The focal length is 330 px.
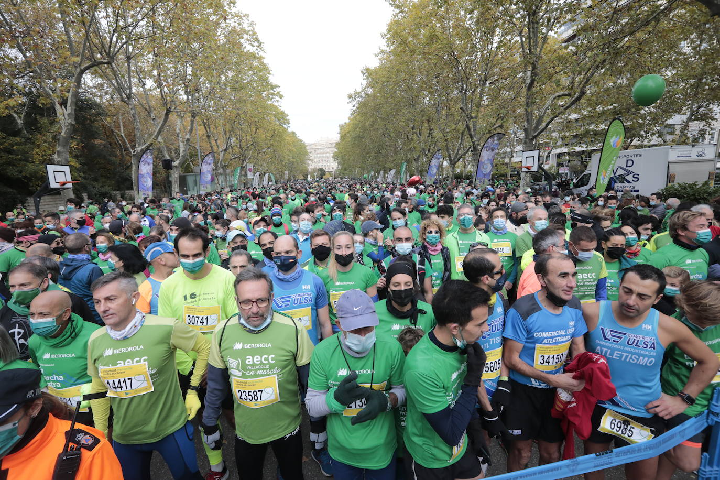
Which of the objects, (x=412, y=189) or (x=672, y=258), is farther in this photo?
(x=412, y=189)

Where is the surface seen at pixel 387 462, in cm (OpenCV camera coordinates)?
(17, 141, 212)

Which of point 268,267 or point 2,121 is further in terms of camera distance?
point 2,121

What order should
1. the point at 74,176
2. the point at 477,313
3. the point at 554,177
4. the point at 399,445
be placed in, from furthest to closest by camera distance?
the point at 554,177
the point at 74,176
the point at 399,445
the point at 477,313

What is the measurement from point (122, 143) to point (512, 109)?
112 feet

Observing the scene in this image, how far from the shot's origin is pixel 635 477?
243cm

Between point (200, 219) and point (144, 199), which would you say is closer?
point (200, 219)

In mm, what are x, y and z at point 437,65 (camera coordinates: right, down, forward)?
(4419, -9925, 18969)

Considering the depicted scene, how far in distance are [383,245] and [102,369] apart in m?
4.10

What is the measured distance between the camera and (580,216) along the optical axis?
5793 mm

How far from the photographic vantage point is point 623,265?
4070mm

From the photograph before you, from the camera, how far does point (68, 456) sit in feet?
4.55

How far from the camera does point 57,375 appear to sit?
250 cm

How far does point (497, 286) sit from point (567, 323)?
570mm

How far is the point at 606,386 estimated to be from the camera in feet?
6.81

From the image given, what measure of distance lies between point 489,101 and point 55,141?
26.4 metres

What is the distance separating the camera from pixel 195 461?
8.36 feet

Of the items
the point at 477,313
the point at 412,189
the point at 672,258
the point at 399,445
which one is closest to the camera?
the point at 477,313

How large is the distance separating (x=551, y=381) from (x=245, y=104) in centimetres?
2788

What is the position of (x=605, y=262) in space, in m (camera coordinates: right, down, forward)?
(3.02, 0.27, 4.11)

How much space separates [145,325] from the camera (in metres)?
2.40

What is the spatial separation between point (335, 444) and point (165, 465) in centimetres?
222

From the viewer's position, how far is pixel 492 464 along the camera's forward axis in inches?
123
